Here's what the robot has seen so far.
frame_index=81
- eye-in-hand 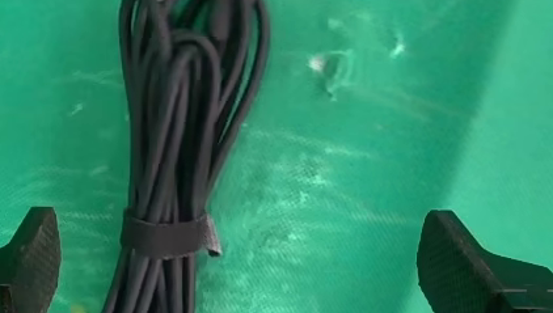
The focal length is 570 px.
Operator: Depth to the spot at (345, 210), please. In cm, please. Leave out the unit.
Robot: 22.0
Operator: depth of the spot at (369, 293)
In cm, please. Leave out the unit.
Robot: 22.6
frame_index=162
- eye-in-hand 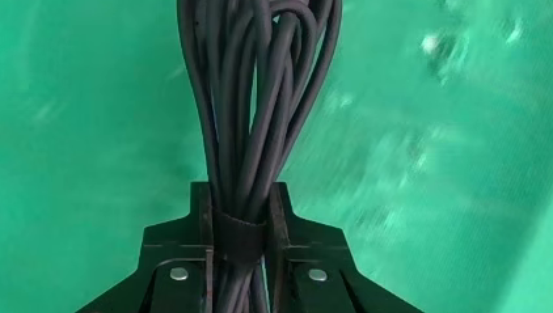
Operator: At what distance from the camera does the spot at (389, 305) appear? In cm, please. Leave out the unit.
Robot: 11.5
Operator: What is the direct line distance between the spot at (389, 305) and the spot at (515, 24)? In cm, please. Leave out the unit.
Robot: 13.4
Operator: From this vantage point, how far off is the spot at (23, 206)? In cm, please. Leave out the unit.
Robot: 20.0
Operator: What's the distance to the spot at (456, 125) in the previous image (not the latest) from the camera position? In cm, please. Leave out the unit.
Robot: 21.8
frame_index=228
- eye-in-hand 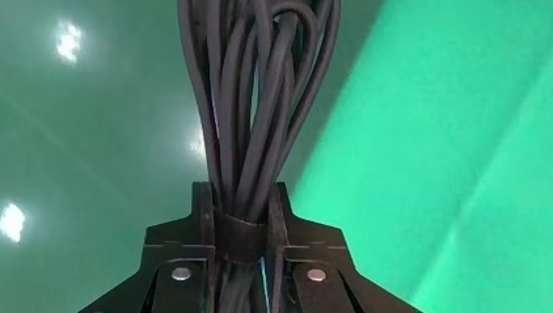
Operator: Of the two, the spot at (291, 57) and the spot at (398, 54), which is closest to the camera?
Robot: spot at (291, 57)
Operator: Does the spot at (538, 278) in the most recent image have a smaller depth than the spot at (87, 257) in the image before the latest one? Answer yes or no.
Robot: no
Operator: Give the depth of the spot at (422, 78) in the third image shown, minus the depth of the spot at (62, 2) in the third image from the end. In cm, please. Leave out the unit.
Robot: 19.0
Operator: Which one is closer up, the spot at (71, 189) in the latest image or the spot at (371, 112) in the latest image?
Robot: spot at (371, 112) in the latest image
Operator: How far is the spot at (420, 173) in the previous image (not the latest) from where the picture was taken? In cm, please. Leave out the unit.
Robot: 21.4
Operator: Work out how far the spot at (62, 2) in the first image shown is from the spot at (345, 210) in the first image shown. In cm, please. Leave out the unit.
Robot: 12.9
